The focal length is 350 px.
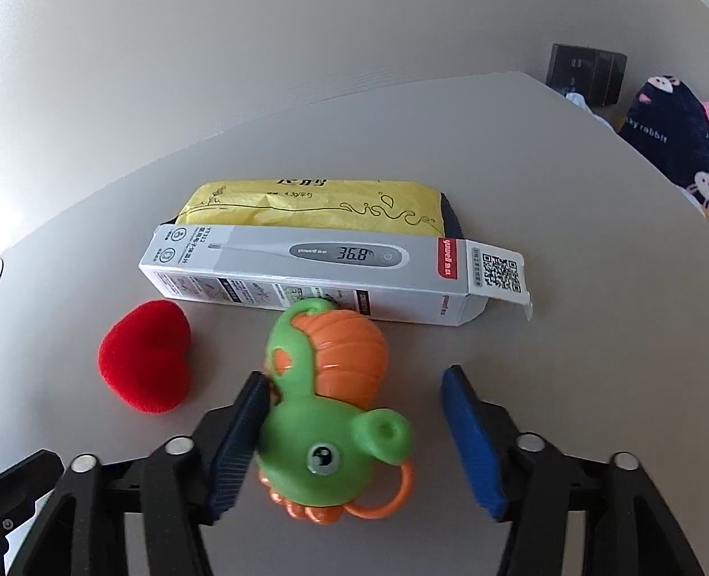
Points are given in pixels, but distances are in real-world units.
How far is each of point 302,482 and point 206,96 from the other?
0.257 metres

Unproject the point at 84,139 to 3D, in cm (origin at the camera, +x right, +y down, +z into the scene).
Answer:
(-21.0, -11.6, 19.2)

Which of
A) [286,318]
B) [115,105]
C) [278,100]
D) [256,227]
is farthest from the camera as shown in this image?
[278,100]

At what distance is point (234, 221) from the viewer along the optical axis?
0.148 metres

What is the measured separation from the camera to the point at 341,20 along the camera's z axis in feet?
0.680

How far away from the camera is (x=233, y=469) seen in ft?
0.252

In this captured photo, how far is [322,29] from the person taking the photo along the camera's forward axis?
209 millimetres

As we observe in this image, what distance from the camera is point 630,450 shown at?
0.095 m

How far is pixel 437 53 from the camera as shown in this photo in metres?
0.253

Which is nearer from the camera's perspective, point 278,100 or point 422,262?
point 422,262

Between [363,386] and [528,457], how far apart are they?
0.052 m

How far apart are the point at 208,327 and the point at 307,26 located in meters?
0.222

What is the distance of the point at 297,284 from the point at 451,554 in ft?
0.360

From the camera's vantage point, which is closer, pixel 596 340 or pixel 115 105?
pixel 596 340

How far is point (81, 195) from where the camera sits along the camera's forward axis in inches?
8.68

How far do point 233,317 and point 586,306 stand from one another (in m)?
0.159

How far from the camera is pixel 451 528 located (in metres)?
0.093

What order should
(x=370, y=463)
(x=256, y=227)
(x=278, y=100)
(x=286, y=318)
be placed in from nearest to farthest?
(x=370, y=463) → (x=286, y=318) → (x=256, y=227) → (x=278, y=100)

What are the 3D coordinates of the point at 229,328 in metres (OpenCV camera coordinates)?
(-0.053, 0.017, 0.142)

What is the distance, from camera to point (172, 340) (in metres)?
0.122

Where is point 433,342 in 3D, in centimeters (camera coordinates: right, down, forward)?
(3.1, 2.1, 13.3)

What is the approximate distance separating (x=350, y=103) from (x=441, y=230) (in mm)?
164

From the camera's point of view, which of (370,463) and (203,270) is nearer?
(370,463)
